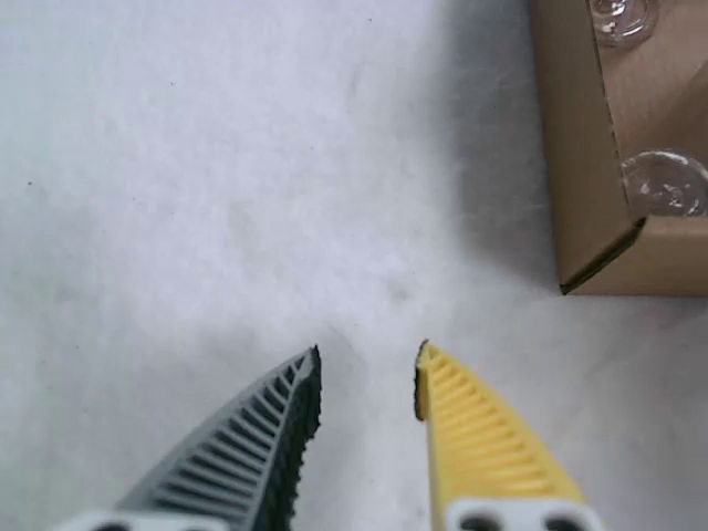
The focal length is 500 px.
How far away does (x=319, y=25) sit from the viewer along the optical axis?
7.01 inches

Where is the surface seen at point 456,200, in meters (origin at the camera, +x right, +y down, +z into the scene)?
(0.038, -0.020, 0.168)

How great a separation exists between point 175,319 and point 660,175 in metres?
0.16

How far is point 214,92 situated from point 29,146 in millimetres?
65

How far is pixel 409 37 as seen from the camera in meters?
0.18

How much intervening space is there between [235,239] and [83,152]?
0.06m

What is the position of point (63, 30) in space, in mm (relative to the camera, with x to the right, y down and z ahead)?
(-100, -83, 180)

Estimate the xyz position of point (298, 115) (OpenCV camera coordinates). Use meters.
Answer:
(-0.016, -0.050, 0.173)

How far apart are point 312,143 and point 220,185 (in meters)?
0.03

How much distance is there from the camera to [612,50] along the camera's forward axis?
167mm

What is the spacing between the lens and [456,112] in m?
0.17

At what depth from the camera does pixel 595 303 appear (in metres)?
0.16

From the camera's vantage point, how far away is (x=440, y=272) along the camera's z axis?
0.16m

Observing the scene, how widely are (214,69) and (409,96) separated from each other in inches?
2.71

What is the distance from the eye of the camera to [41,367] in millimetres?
157

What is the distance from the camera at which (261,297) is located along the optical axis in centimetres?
16.2

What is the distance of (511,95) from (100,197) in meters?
0.14

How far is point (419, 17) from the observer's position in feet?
0.59
